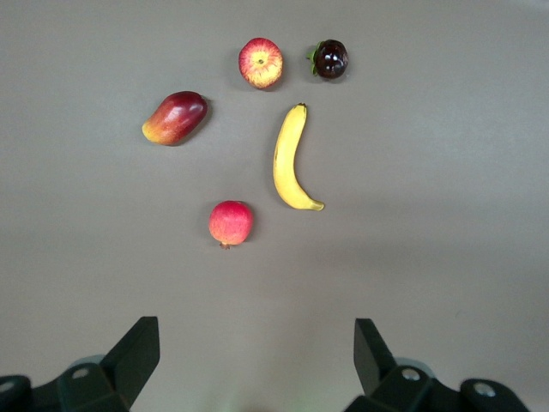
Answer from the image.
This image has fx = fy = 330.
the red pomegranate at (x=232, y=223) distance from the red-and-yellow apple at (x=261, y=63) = 267 millimetres
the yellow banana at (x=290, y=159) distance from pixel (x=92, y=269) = 453 millimetres
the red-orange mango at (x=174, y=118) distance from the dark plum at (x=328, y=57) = 274 millimetres
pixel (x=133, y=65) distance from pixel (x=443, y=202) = 623 millimetres
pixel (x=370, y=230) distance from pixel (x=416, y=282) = 141 millimetres
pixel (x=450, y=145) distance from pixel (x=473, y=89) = 103 millimetres
